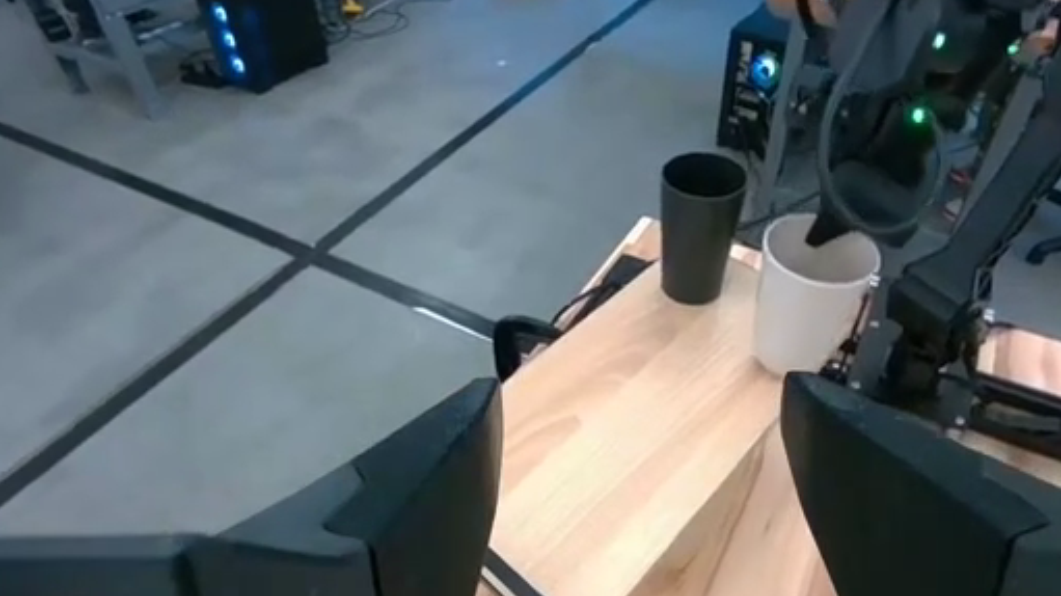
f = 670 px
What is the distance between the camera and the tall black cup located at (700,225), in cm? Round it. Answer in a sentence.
The camera is separated from the tall black cup located at (700,225) by 59 cm.
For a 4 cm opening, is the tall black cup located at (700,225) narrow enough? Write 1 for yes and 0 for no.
0
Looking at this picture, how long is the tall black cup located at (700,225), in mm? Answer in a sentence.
The span of the tall black cup located at (700,225) along its longest direction is 144 mm.
